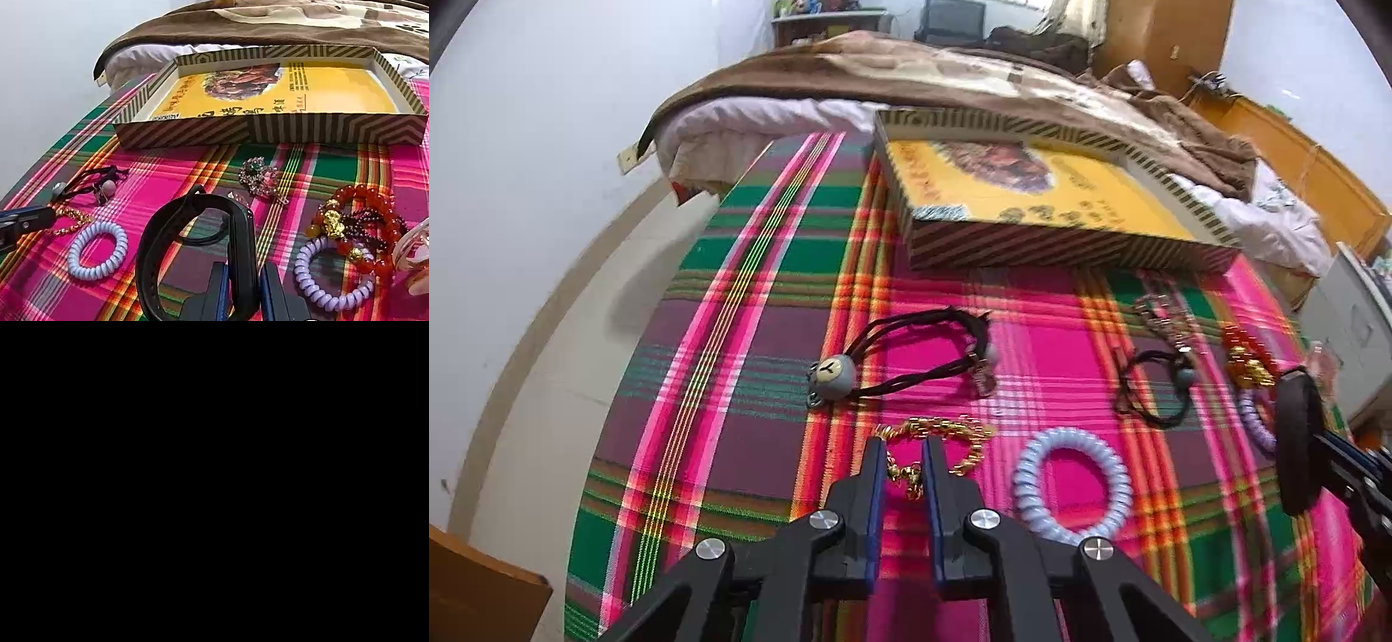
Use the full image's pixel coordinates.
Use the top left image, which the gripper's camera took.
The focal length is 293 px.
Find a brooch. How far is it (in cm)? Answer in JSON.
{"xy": [258, 177], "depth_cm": 23.9}
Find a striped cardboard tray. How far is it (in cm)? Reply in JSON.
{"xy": [277, 129], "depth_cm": 26.7}
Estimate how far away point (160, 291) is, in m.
0.179
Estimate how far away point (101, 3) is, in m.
1.253
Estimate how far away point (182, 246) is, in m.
0.206
